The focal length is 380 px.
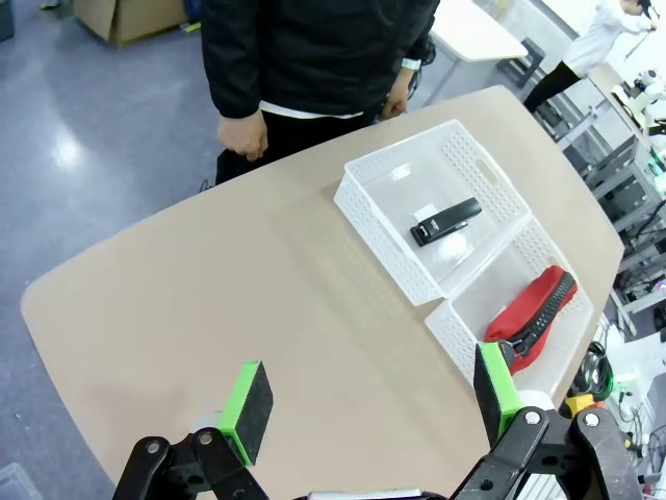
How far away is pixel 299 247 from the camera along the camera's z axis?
19.14 inches

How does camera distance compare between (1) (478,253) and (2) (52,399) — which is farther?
(2) (52,399)

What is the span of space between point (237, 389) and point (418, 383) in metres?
0.391

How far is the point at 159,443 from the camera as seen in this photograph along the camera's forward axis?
92 mm

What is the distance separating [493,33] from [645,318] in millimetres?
2462

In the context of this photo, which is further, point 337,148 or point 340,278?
point 337,148

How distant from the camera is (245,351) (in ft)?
1.331

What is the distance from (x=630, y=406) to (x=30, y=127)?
2.479 m

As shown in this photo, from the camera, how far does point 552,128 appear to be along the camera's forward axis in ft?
8.273

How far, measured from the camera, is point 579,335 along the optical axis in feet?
1.713

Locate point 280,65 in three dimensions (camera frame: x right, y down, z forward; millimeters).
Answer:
(-87, -316, 569)

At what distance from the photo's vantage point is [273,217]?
0.491 m

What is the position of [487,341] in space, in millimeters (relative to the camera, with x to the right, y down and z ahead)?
(223, 124, 506)

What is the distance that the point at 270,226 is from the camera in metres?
0.483

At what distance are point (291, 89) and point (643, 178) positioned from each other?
2089 mm

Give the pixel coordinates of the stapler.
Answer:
(444, 221)

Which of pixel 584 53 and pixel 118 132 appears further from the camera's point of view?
pixel 584 53

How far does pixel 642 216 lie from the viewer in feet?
5.904
